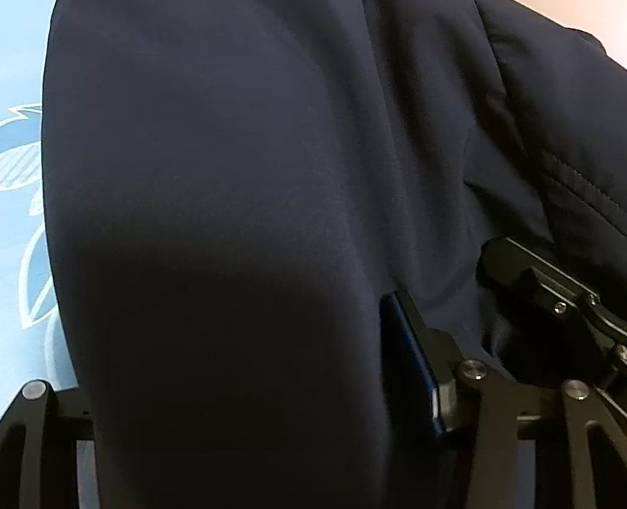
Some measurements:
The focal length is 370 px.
1. How far back from the lens is pixel <184, 179>?
7.3 cm
2. Tell which is farther away: pixel <35, 28> or pixel <102, 2>.
pixel <35, 28>
3. Where along the depth axis is pixel <19, 268>, counting from the camera?
12.0 cm
4. Which is the closer of the two, pixel <5, 206> or pixel <92, 313>?
pixel <92, 313>
5. Can you tell how far pixel <61, 303> is from the camera?
6.2 cm
